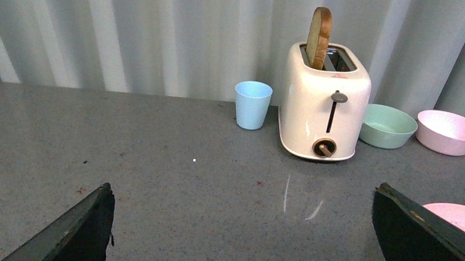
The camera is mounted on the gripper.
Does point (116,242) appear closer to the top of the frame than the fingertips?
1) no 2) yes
1)
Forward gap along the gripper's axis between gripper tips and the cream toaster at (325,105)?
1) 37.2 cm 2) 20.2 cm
1)
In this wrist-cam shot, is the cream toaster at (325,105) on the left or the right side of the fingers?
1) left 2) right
2)
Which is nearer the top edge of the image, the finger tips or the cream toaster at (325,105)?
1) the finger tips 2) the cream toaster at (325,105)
2)
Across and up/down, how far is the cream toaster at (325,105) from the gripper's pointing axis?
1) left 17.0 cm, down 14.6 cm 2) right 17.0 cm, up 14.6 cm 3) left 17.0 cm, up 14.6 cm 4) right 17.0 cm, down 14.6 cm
4)
